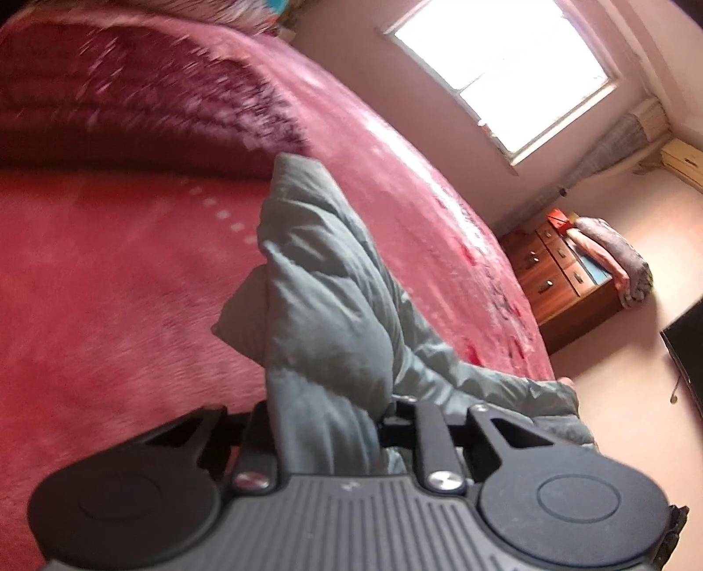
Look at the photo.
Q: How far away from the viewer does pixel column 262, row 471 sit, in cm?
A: 6.5 cm
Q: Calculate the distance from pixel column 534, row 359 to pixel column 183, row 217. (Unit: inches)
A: 30.0 in
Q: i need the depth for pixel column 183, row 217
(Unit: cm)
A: 23.6 cm
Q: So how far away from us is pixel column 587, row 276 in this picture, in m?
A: 1.505 m
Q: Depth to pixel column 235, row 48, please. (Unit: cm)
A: 52.8 cm
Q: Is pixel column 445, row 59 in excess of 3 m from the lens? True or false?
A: false
